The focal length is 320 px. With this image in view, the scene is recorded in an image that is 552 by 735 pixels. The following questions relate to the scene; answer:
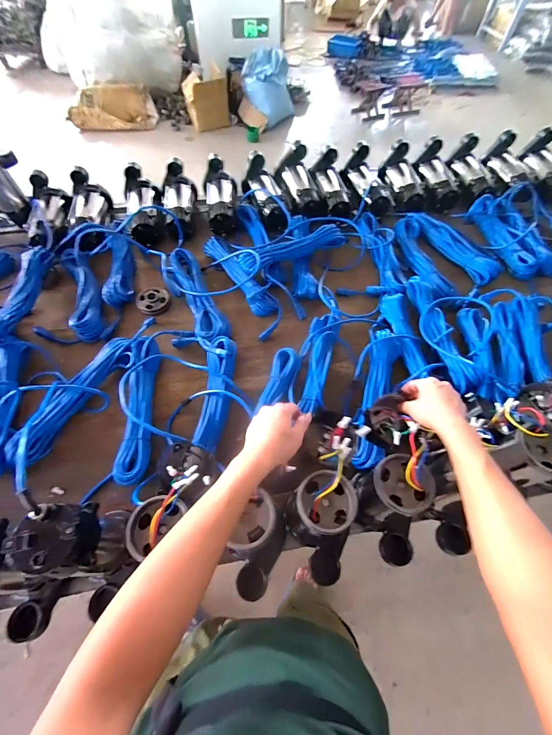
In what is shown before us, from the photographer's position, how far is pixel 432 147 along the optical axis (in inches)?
47.17

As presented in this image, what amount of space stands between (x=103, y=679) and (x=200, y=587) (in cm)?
10.0

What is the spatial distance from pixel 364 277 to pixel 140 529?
844 millimetres

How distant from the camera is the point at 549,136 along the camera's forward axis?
48.36 inches

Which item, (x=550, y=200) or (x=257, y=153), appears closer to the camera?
(x=257, y=153)

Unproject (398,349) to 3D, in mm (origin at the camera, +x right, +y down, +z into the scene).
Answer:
(315, -47, 826)

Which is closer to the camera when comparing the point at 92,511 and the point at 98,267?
the point at 92,511

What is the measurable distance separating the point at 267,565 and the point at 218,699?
0.222 metres

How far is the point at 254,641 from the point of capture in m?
0.434

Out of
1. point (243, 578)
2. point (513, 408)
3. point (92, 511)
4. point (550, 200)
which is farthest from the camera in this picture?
point (550, 200)

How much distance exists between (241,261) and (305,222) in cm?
29.4

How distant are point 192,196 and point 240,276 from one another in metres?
0.442

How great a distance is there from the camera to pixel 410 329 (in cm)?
85.1

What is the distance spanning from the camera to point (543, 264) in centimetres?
99.2

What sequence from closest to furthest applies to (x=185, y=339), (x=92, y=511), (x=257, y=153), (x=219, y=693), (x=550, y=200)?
(x=219, y=693)
(x=92, y=511)
(x=185, y=339)
(x=257, y=153)
(x=550, y=200)

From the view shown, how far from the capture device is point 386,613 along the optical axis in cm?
124.0

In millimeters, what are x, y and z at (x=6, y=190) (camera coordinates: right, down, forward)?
(-876, -579, 1032)

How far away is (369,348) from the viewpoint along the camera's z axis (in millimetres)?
814

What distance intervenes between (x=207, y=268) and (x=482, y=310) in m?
0.801

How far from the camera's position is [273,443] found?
425 mm

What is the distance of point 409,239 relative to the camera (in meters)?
1.067

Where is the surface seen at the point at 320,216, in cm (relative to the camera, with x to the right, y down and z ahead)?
(15.0, -51.6, 108.9)

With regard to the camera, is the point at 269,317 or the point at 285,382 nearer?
the point at 285,382
